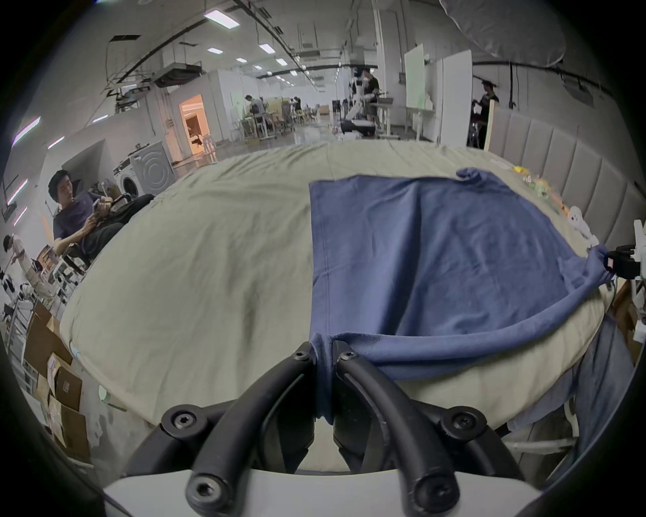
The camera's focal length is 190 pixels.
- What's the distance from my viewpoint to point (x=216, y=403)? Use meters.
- ~0.129 m
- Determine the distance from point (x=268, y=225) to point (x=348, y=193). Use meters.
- ~0.176 m
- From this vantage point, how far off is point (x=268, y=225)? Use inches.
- ~12.8 in
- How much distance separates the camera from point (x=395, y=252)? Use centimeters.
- ~24.1 cm
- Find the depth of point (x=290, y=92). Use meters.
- ~4.689 m
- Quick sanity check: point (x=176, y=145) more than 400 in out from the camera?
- no
